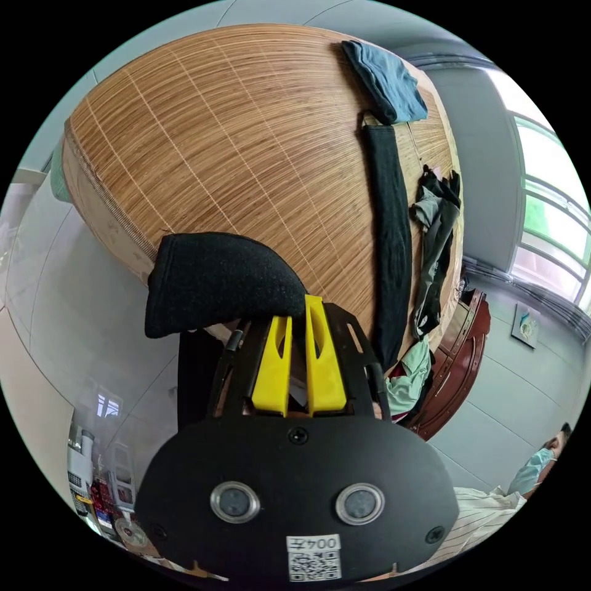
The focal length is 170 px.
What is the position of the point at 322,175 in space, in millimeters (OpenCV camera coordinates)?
(51, -247, 289)

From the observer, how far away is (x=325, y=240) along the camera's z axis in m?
0.35

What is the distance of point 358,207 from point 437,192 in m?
0.52

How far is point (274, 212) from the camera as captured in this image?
27.4 centimetres

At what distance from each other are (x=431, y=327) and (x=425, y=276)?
48.7cm

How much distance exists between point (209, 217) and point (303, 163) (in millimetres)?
195

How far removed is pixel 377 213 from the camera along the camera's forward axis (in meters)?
0.40

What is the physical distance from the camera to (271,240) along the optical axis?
29.1 cm

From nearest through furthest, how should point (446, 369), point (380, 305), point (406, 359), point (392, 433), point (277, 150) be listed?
point (392, 433)
point (277, 150)
point (380, 305)
point (406, 359)
point (446, 369)

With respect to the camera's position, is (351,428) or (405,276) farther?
(405,276)

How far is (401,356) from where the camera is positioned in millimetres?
1013

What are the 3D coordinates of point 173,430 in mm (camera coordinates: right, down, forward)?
(-1053, 1106, 999)

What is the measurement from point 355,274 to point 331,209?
18.7 centimetres

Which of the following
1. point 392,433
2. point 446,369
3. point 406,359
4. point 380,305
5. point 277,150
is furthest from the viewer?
point 446,369

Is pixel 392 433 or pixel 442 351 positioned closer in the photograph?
pixel 392 433

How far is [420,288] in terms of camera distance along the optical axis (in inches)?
28.78

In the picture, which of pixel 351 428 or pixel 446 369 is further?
pixel 446 369

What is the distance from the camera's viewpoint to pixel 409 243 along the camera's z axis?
50.7cm

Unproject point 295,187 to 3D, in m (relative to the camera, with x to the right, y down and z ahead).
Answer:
(-0.003, -0.202, 0.274)

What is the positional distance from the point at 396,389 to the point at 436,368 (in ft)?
3.37

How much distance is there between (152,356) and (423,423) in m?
2.46

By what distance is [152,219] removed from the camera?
176 mm

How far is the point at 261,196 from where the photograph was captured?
25.2 centimetres
